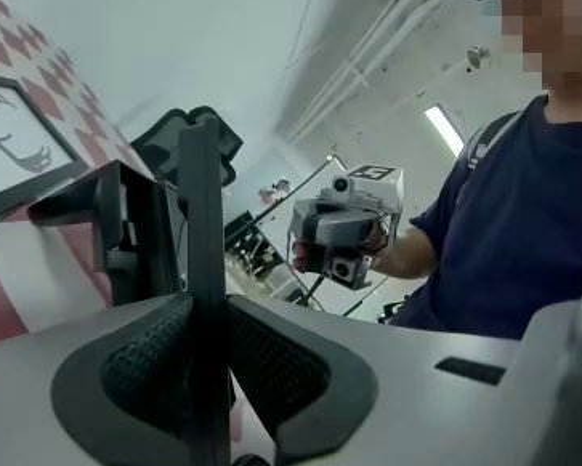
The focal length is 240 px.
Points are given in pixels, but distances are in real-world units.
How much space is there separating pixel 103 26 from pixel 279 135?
4.79 m

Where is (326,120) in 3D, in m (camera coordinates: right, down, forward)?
(0.753, -2.051, 4.374)

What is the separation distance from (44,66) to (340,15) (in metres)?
2.50

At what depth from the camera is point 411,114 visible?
10.530 feet

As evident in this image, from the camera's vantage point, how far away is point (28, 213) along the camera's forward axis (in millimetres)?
112

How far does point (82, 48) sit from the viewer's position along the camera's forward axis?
16.35 inches

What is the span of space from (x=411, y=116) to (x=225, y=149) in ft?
10.31

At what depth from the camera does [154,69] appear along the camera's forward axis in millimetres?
792

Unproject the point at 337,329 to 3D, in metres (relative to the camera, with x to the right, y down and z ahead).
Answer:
(0.015, 0.029, 0.079)

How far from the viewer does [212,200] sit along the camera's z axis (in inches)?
4.34

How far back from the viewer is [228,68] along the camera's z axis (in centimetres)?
128.8

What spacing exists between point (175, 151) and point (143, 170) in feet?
2.29

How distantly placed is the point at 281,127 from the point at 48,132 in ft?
16.42

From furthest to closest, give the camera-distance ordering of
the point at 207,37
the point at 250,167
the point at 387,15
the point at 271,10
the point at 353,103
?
the point at 250,167 → the point at 353,103 → the point at 387,15 → the point at 271,10 → the point at 207,37

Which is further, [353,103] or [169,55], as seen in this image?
[353,103]

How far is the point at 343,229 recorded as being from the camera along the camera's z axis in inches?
9.71

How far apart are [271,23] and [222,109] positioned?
0.90 meters

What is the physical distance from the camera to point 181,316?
0.303 feet

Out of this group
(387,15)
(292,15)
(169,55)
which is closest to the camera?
(169,55)

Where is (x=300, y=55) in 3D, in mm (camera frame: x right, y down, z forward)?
(202, -1686, 2009)

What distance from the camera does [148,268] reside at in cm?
13.5

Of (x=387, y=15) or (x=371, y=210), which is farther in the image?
(x=387, y=15)
